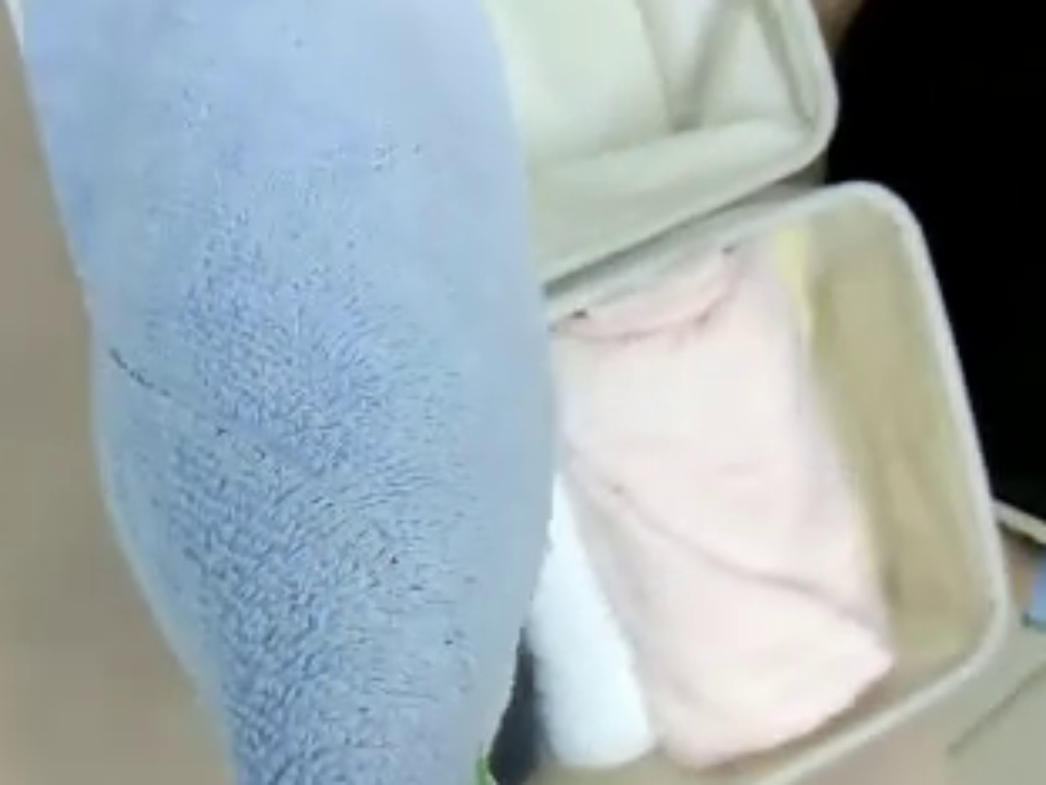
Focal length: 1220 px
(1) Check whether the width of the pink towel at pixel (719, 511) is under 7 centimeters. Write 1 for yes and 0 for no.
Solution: 0
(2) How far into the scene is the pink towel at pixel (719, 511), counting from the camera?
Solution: approx. 44.2 centimeters
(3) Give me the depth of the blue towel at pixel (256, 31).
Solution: approx. 13.5 centimeters
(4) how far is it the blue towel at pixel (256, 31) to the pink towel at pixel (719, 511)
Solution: approx. 34.8 centimeters
